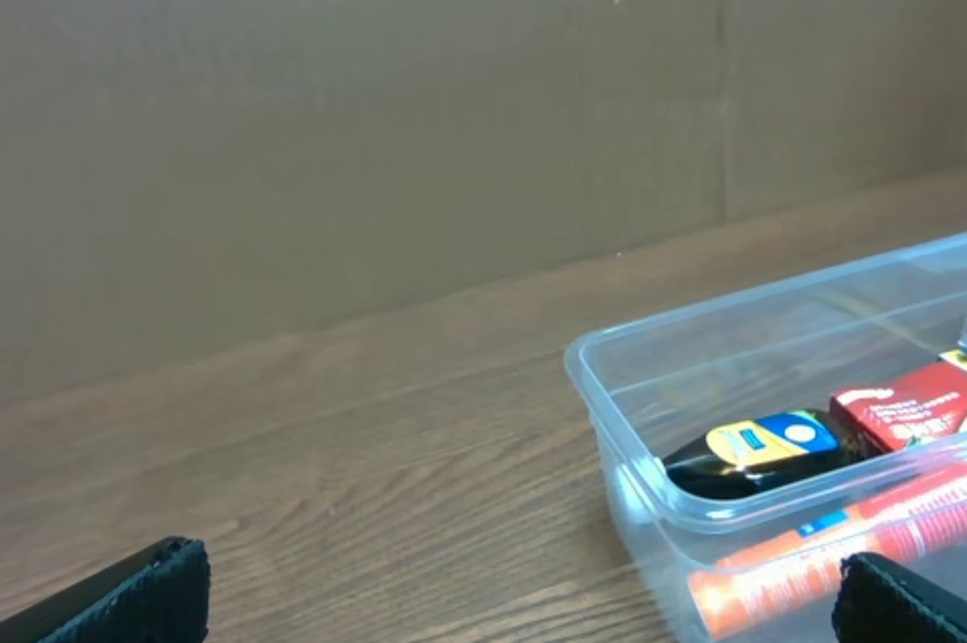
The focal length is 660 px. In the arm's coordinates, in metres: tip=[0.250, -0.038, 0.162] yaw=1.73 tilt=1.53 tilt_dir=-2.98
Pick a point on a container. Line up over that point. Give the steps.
Container: at (745, 354)
Where the gripper would land: below the image
Error right in the image: about 0.100 m
Error up in the image: about 0.221 m
Image right, in the arm's axes = (cos(yaw), sin(yaw)) = (cos(1.73), sin(1.73)) = (-0.159, 0.987)
Image up, in the arm's axes = (-sin(yaw), cos(yaw)) = (-0.987, -0.159)
Move = error right * image right + error up * image up = 0.100 * (-0.159, 0.987) + 0.221 * (-0.987, -0.159) = (-0.234, 0.064) m
Goal = tip + move = (0.250, -0.038) + (-0.234, 0.064) = (0.016, 0.026) m
Distance to move = sqrt((-0.234)^2 + 0.064^2) = 0.243 m
Lined up before the move (within 0.02 m)? 0.243 >= 0.02, so no
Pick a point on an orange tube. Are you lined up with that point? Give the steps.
Orange tube: at (965, 500)
Where the gripper would land: below the image
Error right in the image: about 0.150 m
Error up in the image: about 0.117 m
Image right, in the arm's axes = (cos(yaw), sin(yaw)) = (cos(1.73), sin(1.73)) = (-0.159, 0.987)
Image up, in the arm's axes = (-sin(yaw), cos(yaw)) = (-0.987, -0.159)
Move = error right * image right + error up * image up = 0.150 * (-0.159, 0.987) + 0.117 * (-0.987, -0.159) = (-0.139, 0.129) m
Goal = tip + move = (0.250, -0.038) + (-0.139, 0.129) = (0.111, 0.091) m
Distance to move = sqrt((-0.139)^2 + 0.129^2) = 0.190 m
Lined up (within 0.02 m)? 0.190 >= 0.02, so no
